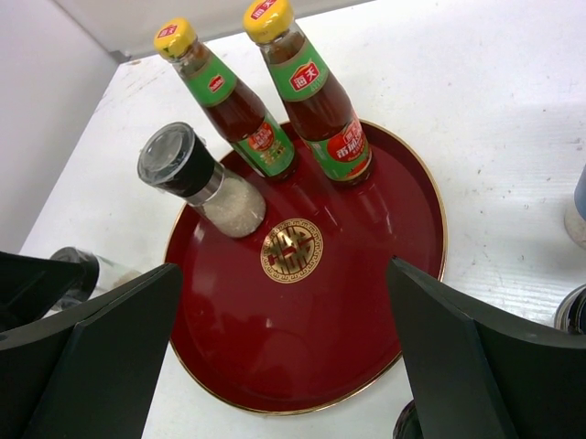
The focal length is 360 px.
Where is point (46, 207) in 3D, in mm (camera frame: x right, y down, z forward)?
(-441, -28, 633)

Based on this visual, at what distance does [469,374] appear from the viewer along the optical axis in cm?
7.8

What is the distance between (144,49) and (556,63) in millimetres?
728

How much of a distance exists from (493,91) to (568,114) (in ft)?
0.226

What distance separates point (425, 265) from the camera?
30.3 cm

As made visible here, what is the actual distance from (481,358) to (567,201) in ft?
0.908

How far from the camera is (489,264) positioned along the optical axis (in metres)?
0.287

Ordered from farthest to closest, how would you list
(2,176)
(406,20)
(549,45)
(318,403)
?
(2,176) > (406,20) > (549,45) > (318,403)

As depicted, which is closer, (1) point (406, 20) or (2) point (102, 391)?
(2) point (102, 391)

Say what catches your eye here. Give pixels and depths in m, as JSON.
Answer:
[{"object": "bottles", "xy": [240, 110], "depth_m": 0.323}, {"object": "jar", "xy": [200, 179], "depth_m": 0.319}]

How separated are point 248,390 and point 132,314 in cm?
25.3

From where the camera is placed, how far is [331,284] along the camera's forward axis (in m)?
0.335

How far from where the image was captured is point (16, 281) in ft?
0.906

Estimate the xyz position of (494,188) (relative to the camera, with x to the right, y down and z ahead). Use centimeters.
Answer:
(17.3, -2.9, 31.0)

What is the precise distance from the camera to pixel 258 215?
0.389 meters

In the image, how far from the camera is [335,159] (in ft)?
1.065

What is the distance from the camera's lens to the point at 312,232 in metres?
0.368

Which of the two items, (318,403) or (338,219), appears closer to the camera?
(318,403)
